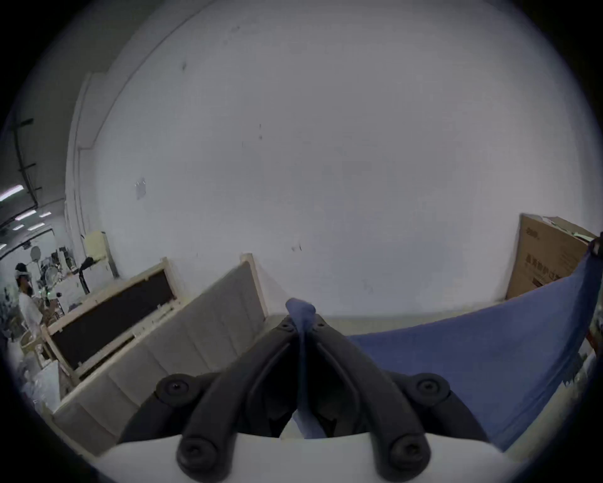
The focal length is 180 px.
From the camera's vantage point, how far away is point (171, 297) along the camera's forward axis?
1.207 m

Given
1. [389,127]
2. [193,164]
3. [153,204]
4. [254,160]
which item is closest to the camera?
[389,127]

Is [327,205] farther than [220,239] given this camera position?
No

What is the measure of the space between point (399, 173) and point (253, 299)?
92.7 centimetres

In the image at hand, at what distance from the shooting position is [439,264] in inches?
26.80

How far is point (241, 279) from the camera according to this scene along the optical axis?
2.757 feet

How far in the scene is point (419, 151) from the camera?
57.4cm

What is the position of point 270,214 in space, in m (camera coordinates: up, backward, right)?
(0.133, -0.852, -0.149)

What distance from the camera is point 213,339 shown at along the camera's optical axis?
0.595 metres

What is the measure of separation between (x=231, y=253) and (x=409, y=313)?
104.3cm

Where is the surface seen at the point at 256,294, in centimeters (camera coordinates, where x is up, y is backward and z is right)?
(-28.9, -93.9, -24.9)

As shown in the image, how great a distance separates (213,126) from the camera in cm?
78.8

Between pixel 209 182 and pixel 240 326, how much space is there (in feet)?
2.589

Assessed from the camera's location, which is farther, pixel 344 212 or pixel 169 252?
pixel 169 252

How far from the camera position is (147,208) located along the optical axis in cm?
116.7

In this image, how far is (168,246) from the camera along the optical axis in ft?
3.902

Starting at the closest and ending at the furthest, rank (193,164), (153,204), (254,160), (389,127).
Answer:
(389,127)
(254,160)
(193,164)
(153,204)

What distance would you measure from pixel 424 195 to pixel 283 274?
0.782 meters

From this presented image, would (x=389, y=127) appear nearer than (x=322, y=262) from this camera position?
Yes

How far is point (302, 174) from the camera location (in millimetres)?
750

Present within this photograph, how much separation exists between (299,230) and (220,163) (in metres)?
0.573

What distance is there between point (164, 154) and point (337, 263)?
1.394 m

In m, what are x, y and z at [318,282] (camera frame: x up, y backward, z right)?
(-0.203, -0.885, 0.087)
